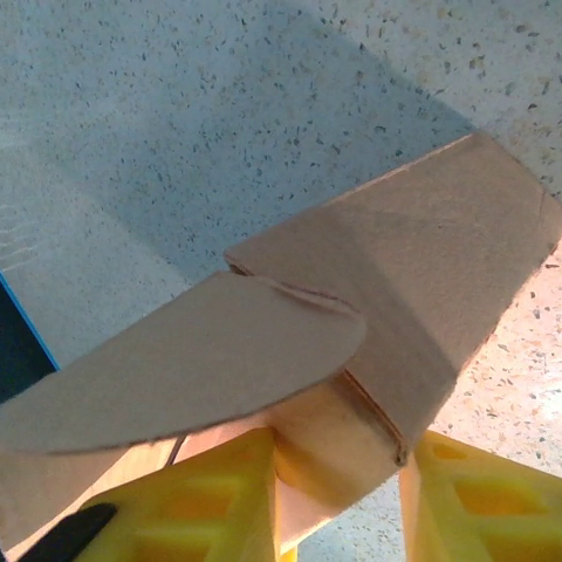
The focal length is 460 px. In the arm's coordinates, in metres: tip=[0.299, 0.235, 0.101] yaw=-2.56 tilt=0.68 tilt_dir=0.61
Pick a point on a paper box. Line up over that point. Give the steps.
Paper box: at (336, 338)
Going straight down, the gripper lands at: (343, 455)
Error right in the image ≈ 0.003 m
Error up in the image ≈ 0.032 m
Image right, in the arm's axes = (cos(yaw), sin(yaw)) = (cos(-2.56), sin(-2.56)) = (-0.836, -0.549)
Image up, in the arm's axes = (-sin(yaw), cos(yaw)) = (0.549, -0.836)
Move = error right × image right + error up × image up = 0.003 × (-0.836, -0.549) + 0.032 × (0.549, -0.836) = (0.015, -0.028) m
Target = tip + move = (0.299, 0.235) + (0.015, -0.028) = (0.314, 0.207) m
Length of the move = √(0.015² + (-0.028)²) = 0.032 m
Lined up to begin with (within 0.02 m)? 0.032 ≥ 0.02, so no
